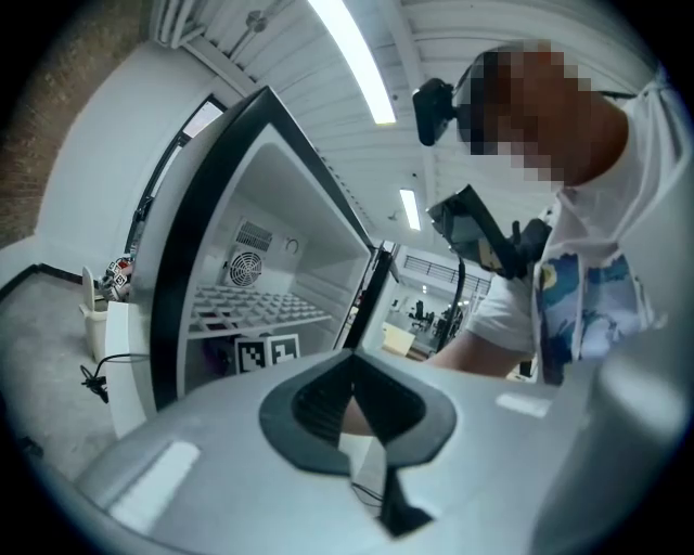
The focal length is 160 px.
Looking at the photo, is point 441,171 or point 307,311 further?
point 441,171

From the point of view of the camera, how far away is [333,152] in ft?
6.935

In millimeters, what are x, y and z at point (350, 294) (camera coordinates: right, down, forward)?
(8, 54, 398)

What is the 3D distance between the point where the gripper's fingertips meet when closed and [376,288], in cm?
29.8

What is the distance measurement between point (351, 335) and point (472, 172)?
2.183 m

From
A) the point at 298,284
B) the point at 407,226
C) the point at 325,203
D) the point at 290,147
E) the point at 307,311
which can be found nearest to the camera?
the point at 290,147

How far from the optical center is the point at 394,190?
2.505 m

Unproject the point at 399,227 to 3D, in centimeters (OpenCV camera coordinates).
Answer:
(125.8, -109.3, 378.6)

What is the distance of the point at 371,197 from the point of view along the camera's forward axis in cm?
302.5

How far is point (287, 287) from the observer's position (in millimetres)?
442

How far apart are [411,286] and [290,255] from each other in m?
4.591

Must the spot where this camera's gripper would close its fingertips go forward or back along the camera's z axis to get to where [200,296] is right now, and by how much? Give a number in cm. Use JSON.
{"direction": "forward", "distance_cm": 8.4}

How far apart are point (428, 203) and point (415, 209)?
23.2 centimetres

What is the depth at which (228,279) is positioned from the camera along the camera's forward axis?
0.937ft

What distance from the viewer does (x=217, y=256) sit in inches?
10.37

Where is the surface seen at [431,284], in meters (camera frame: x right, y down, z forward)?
(2.351, 0.347, 4.320)

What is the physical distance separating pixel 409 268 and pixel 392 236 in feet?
3.539

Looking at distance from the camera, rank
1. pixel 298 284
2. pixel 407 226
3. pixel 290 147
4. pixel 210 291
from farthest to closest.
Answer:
pixel 407 226 > pixel 298 284 > pixel 210 291 > pixel 290 147

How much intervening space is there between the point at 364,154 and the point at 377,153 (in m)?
0.203

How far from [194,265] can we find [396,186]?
2.825 m

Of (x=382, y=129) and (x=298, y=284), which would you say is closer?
(x=298, y=284)

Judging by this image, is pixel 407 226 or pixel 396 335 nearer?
pixel 396 335

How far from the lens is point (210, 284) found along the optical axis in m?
0.263

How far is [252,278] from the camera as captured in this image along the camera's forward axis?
1.090 ft

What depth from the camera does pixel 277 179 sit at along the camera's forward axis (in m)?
0.153

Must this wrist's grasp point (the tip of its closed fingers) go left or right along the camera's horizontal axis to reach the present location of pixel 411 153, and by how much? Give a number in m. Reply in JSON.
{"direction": "right", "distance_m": 0.747}

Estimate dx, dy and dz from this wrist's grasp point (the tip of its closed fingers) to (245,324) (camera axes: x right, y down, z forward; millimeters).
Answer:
(-142, 16, 81)
